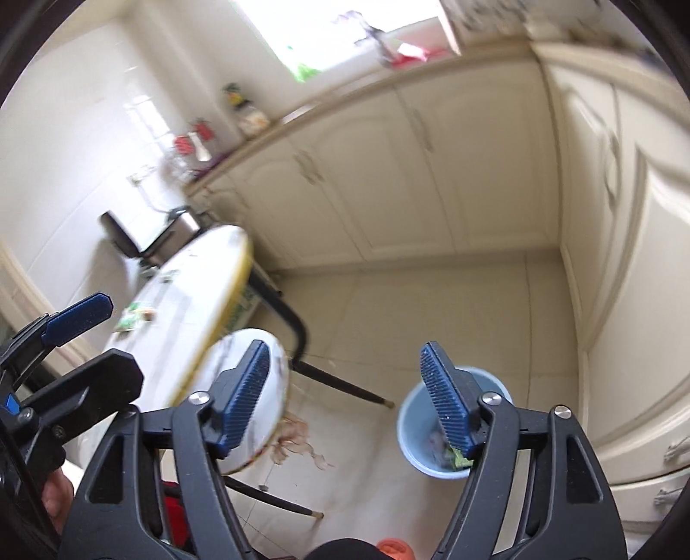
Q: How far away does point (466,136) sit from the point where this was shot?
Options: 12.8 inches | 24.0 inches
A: 24.0 inches
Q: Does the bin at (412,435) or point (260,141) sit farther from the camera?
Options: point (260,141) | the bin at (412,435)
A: point (260,141)
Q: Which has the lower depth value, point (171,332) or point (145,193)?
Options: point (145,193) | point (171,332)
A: point (171,332)
